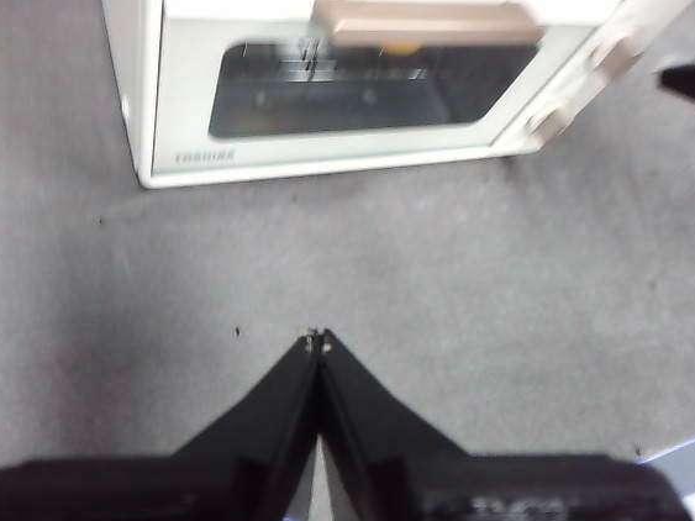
Q: Not the length, the width: how wide is the beige handle at 384,24? Tell me briefly.
A: Approximately 0.023 m.
Q: Before I go further, how long is the beige handle at 384,24? Tell me briefly.
A: Probably 0.131 m.
Q: Estimate how far from the lens the beige handle at 384,24 is. Tell me briefly.
A: About 0.281 m from the camera.
